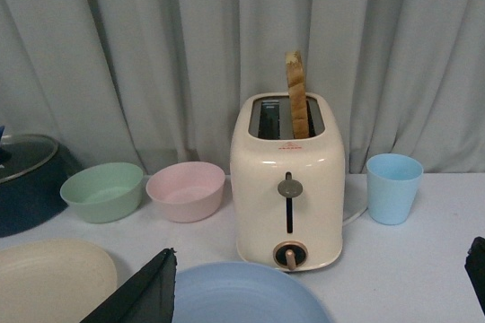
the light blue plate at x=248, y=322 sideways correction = 4.0cm left
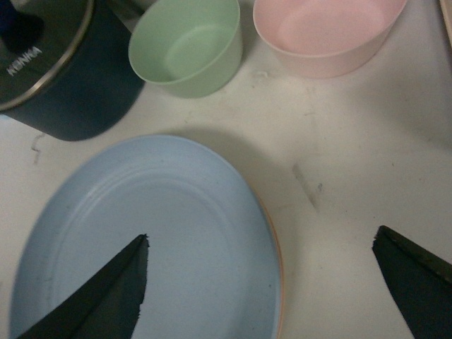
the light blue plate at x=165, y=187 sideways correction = 6.5cm left
